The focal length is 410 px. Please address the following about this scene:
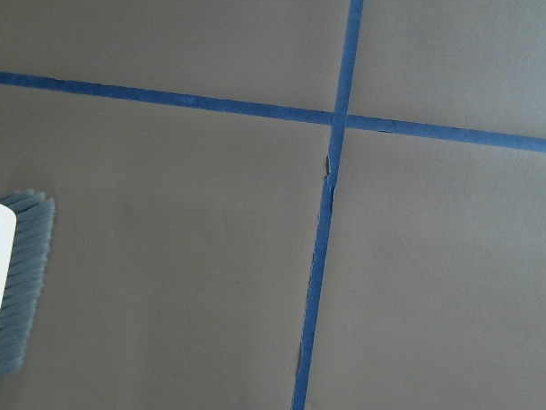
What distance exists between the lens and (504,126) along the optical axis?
1.050 feet

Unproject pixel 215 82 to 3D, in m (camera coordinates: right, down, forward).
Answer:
(-0.046, -0.098, 0.332)

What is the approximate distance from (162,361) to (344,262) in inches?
6.71

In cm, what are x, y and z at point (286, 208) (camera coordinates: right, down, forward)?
(1.1, 0.3, 33.2)

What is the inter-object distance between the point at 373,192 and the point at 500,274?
11.9 cm

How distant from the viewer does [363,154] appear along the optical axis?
0.327 m

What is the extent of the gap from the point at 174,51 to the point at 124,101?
5.7 centimetres

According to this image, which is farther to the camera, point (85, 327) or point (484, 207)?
point (85, 327)

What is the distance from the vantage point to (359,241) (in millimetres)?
329

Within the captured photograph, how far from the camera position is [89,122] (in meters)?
0.339

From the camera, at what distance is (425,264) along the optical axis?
327mm

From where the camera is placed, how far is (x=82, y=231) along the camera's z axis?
0.342 m

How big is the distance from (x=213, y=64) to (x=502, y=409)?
0.360 meters

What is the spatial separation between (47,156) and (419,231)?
308 millimetres

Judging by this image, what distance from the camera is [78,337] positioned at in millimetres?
345

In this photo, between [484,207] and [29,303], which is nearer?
[484,207]

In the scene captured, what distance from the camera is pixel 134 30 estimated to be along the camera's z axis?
33.4 centimetres

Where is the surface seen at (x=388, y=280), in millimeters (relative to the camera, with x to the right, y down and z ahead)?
(92, 60, 329)

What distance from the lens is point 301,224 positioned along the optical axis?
0.332 meters

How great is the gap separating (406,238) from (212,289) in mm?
161
